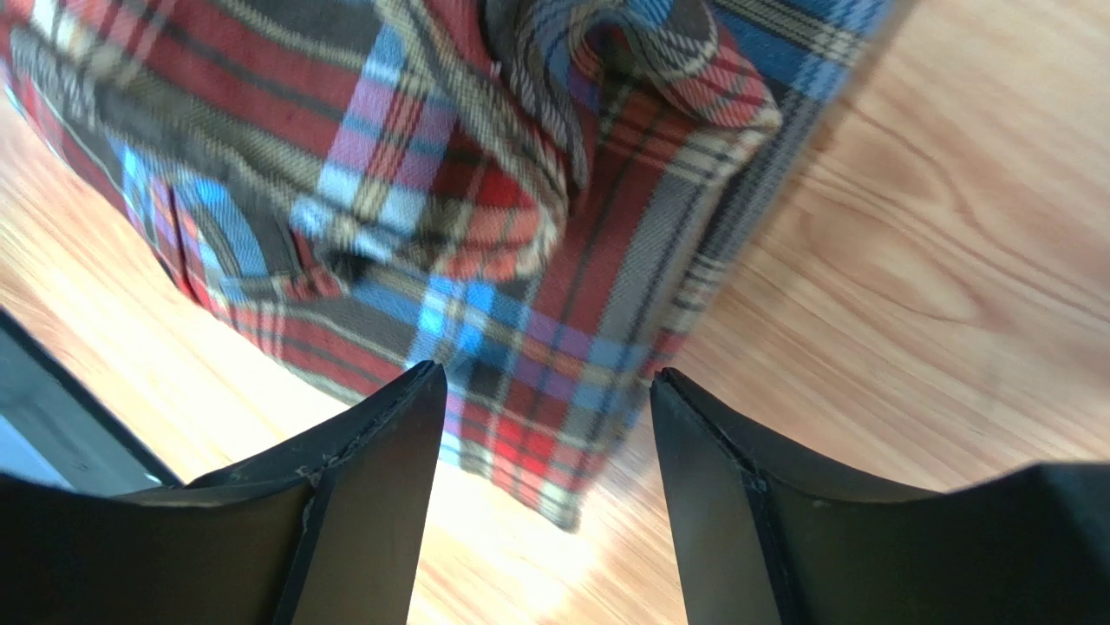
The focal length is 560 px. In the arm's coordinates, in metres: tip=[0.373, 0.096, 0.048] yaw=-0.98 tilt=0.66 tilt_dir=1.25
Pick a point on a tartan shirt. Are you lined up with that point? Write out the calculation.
Tartan shirt: pixel (421, 179)
Where the gripper would land if lowered straight down: (561, 359)
Offset right in the picture ≈ -0.015 m
Offset up in the picture ≈ 0.055 m
Picture right, in the arm's axes = (cos(yaw), sin(yaw)) = (cos(-0.98), sin(-0.98)) = (0.557, -0.830)
Picture up, in the arm's axes = (-sin(yaw), cos(yaw)) = (0.830, 0.557)
Move = offset right × picture right + offset up × picture up = -0.015 × (0.557, -0.830) + 0.055 × (0.830, 0.557) = (0.037, 0.043) m
New position = tip + move = (0.373, 0.096) + (0.037, 0.043) = (0.410, 0.139) m
Distance to move = √(0.037² + 0.043²) = 0.057 m
Lined up (within 0.02 m)? 0.057 ≥ 0.02, so no
